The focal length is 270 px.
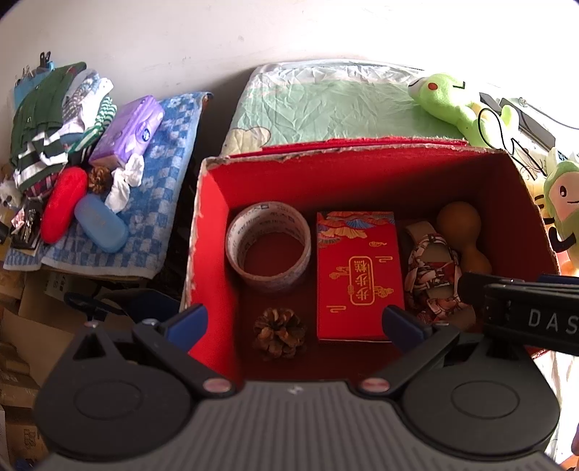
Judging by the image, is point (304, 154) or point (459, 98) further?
point (459, 98)

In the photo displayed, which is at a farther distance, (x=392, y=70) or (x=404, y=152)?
(x=392, y=70)

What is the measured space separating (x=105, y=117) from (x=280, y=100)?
1.358 ft

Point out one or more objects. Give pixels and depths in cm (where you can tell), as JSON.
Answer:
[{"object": "blue checked towel", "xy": [159, 203], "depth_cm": 37.5}, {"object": "purple tissue pack", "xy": [127, 129], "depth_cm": 37.7}, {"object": "red case", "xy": [63, 205]}, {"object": "blue case", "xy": [101, 223], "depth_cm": 34.1}]

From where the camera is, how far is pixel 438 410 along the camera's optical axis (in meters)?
0.046

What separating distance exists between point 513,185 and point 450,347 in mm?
219

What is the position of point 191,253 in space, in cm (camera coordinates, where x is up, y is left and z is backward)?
(-0.8, 7.2, -17.2)

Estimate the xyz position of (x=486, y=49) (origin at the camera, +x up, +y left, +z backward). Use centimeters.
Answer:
(43.8, -43.0, -37.8)

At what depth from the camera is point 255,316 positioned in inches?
10.45

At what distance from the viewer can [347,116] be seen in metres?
0.409

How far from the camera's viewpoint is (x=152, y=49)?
44.5 cm

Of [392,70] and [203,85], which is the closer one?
[392,70]

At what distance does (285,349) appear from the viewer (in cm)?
22.9

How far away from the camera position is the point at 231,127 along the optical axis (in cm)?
41.9

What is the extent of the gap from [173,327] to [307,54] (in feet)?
1.960

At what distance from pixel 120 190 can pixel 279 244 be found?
304 millimetres

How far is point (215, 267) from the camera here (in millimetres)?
216

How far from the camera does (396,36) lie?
0.419 meters
